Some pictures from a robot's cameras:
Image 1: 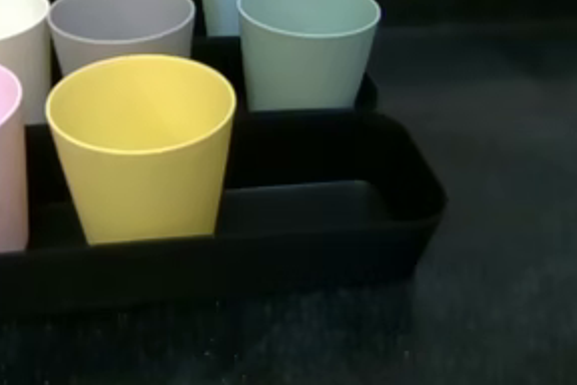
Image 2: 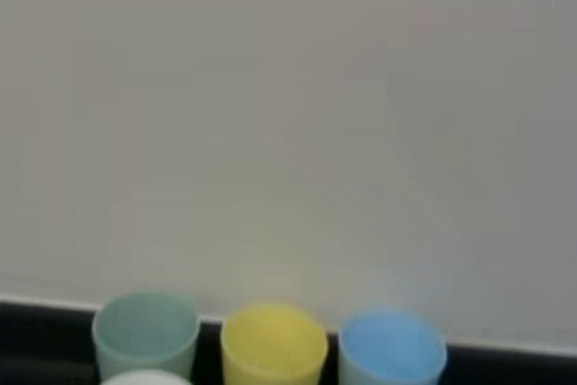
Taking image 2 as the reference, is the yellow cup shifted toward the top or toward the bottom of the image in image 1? Toward the top
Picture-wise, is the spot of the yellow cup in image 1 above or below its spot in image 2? Above
